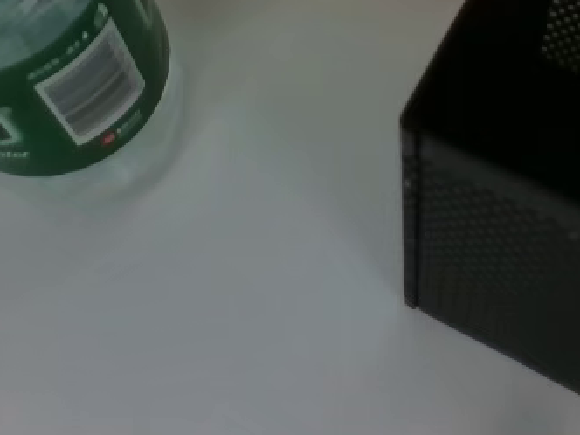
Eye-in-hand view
Distance from camera: which is greater, the spot at (397,234) or the spot at (490,238)? Answer: the spot at (397,234)
What's the 3D distance the spot at (184,241) to the spot at (490,238)? Report lengths in cm. Answer: approximately 10.7 centimetres
Does the spot at (172,269) sit beyond the 50 centimetres mark from the camera? Return a boolean. Answer: false
Which is the closer of the two, the spot at (184,241) or the spot at (6,46)? Answer: the spot at (6,46)
Let me know the depth of the spot at (257,271). Report lengths in cm. Answer: approximately 26.4 centimetres
distance camera the spot at (388,385)
Report lengths in cm. Answer: approximately 25.1 centimetres
If you stretched a string from the spot at (257,271) straight to the spot at (388,385), how long would it be? Report lengths in cm. Answer: approximately 4.2 centimetres
